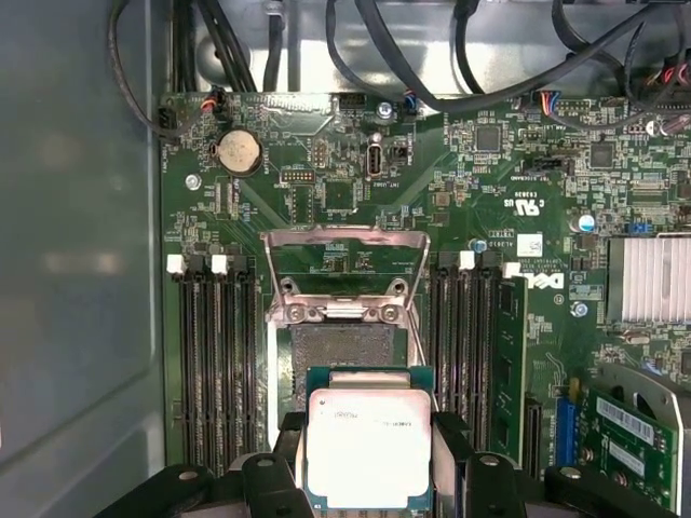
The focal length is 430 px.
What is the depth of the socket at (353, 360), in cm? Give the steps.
True size ≈ 5.9 cm
Edges: (291, 366), (408, 356)
Size in pixels = √((408 − 291)² + (366 − 356)²) = 117 px
Depth = focal length × true size / size in pixels = 430 × 5.9 / 117 = 21.7 cm
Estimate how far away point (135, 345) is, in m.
0.191
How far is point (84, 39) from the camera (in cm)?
15.2
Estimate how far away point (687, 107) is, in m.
0.211
